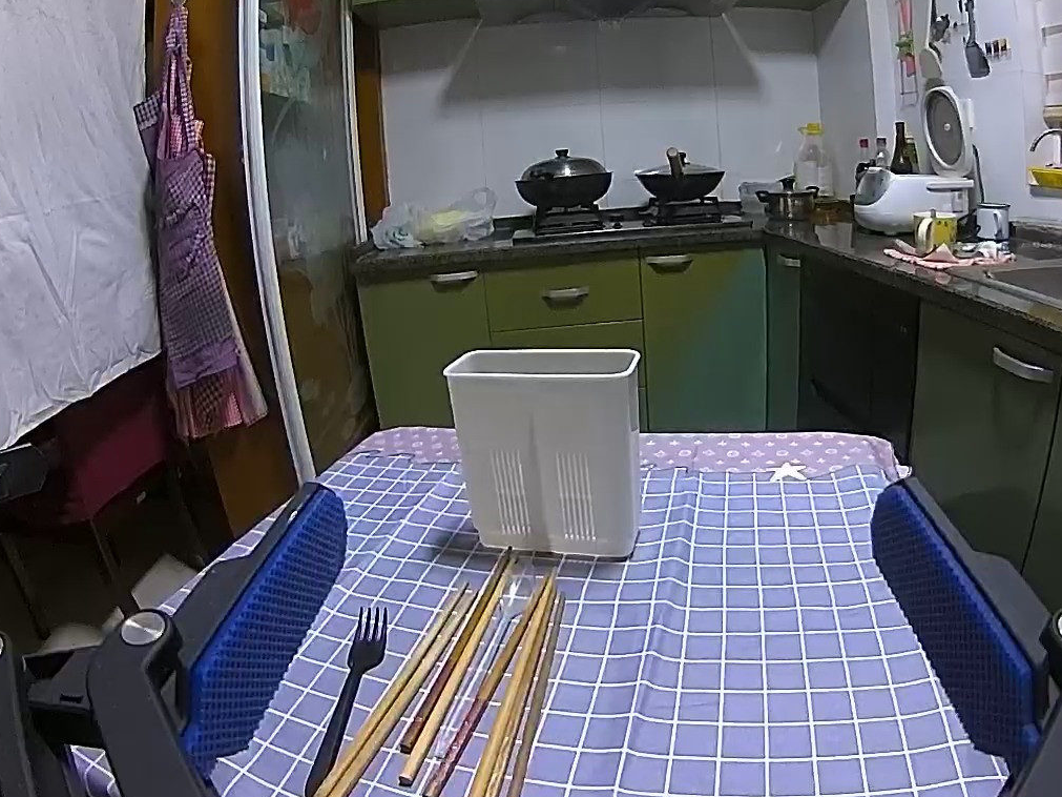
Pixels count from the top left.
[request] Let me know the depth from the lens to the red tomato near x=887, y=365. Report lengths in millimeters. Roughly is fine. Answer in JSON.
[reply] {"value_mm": null}
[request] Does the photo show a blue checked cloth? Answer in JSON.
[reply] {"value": true}
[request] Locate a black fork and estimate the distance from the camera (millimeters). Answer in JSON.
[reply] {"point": [349, 691], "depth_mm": 348}
